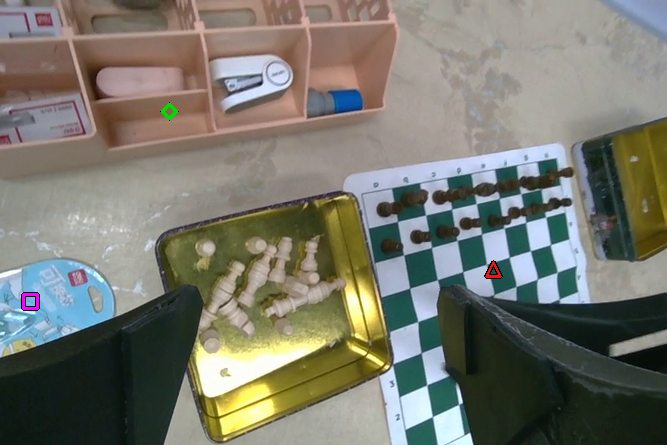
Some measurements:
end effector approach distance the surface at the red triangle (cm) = 20.4
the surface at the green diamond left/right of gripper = left
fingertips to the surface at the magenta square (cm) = 28.1
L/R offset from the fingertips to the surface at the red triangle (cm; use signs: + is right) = 18.7
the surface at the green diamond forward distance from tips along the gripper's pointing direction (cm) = 20.2
